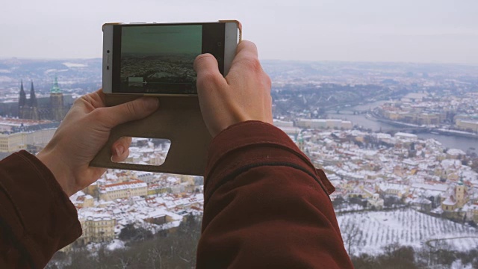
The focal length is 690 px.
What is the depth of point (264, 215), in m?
0.487
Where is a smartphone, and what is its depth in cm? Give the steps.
Location: (163, 55)
Edges: (104, 67), (240, 40)
Apparent size = sqrt((240 - 104)**2 + (67 - 40)**2) = 139 px
True size ~ 14.7 cm
Distance = focal length * true size / apparent size = 690 * 14.7 / 139 = 73.0 cm
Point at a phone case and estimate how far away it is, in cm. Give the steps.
Location: (166, 126)
Edges: (91, 165), (240, 39)
Apparent size = sqrt((240 - 91)**2 + (165 - 39)**2) = 195 px
True size ~ 20.6 cm
Distance = focal length * true size / apparent size = 690 * 20.6 / 195 = 72.9 cm
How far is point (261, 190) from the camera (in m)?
0.493
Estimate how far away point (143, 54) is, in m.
0.740
